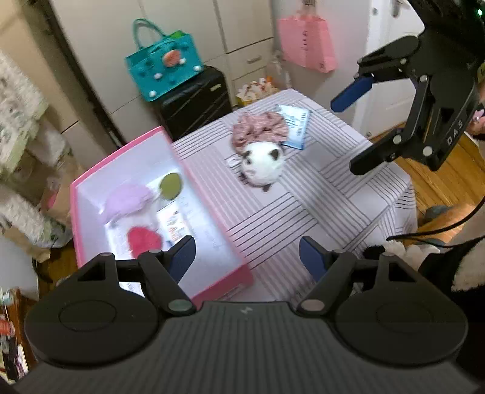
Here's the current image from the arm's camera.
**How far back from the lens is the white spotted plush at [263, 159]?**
The white spotted plush at [263, 159] sits 34.4 centimeters from the camera.

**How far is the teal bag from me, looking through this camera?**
The teal bag is at a depth of 75.9 centimeters.

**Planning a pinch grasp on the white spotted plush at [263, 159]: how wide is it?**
Side to side, the width of the white spotted plush at [263, 159] is about 6.7 centimeters.

